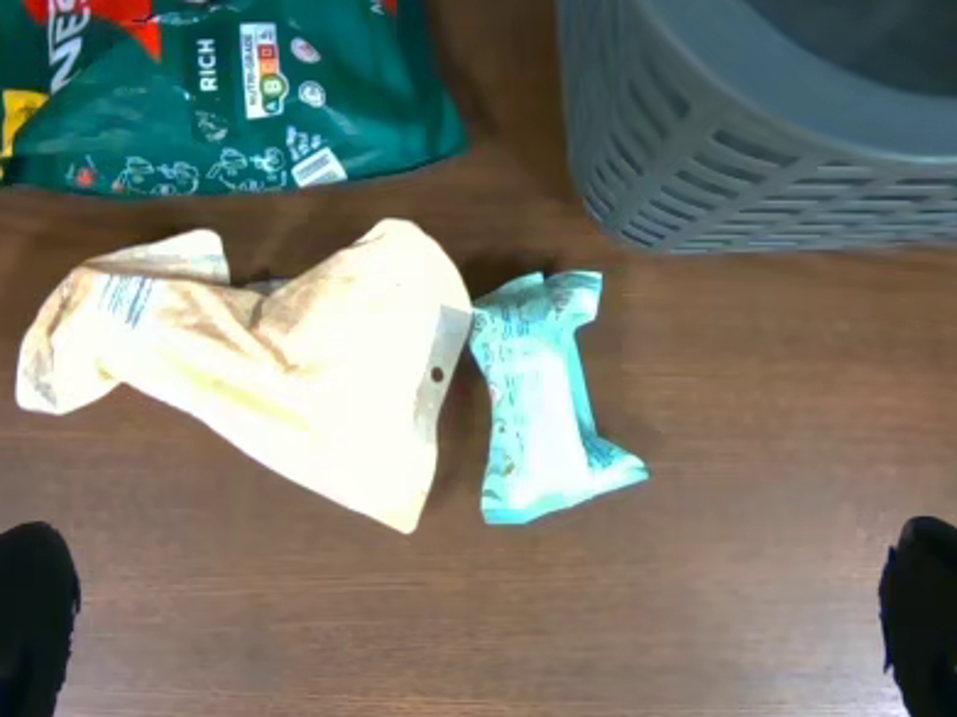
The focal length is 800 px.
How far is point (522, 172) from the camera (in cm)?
44.7
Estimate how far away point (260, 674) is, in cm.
38.2
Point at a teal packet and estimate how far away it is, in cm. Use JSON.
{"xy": [556, 466], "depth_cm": 37.7}
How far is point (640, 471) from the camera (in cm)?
39.5
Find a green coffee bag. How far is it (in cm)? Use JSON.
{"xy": [214, 67], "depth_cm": 36.2}
